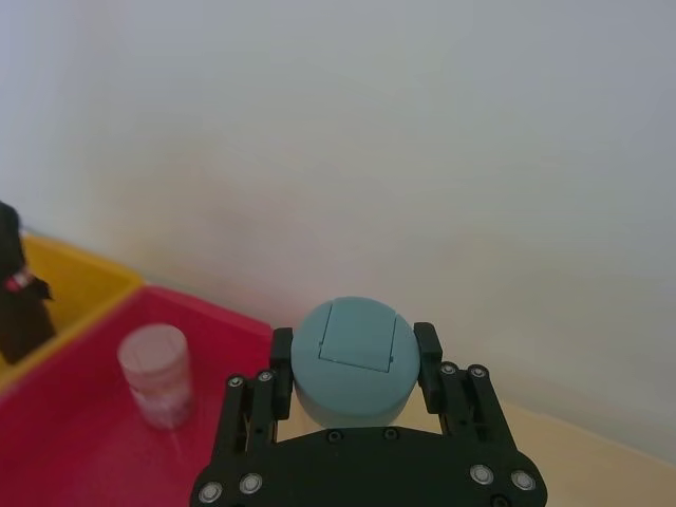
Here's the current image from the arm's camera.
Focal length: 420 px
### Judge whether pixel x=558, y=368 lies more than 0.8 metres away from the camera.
nope

